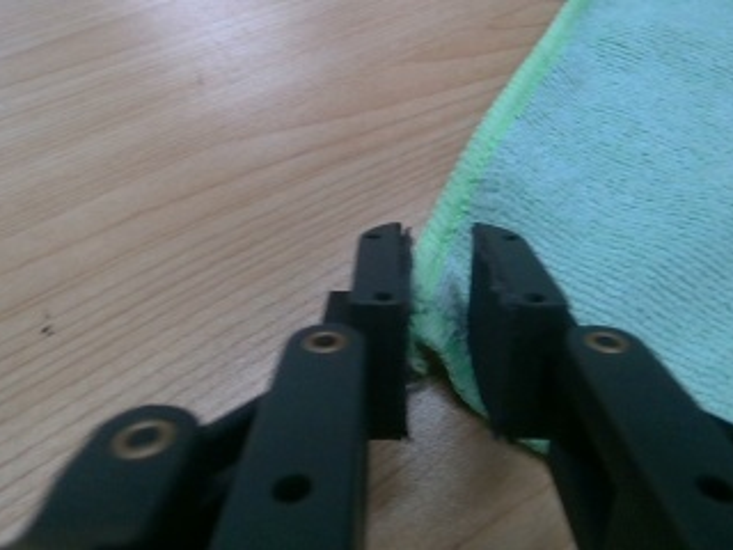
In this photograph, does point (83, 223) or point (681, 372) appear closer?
point (681, 372)

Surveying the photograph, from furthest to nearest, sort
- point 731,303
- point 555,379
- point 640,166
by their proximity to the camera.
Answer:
point 640,166 > point 731,303 > point 555,379

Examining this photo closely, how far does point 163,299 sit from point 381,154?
65mm

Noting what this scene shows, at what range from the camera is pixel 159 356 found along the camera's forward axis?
0.358ft

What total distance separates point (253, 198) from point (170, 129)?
3.4 centimetres

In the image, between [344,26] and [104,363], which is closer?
[104,363]

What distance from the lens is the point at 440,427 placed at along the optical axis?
100 mm

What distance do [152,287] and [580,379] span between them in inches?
3.70

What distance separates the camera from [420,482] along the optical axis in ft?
0.31

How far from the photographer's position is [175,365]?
0.355ft

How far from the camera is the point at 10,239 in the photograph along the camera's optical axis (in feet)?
0.41

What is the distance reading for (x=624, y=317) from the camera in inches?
3.86

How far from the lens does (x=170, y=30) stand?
0.526ft

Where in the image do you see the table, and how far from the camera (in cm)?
(150, 147), 13.7 cm

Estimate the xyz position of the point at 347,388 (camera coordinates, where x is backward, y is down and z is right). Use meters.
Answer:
(-0.063, 0.014, -0.002)

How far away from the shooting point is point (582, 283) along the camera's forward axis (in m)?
0.10

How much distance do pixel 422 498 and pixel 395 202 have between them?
6.9cm

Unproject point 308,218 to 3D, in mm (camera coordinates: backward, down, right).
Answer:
(-125, -14, -14)
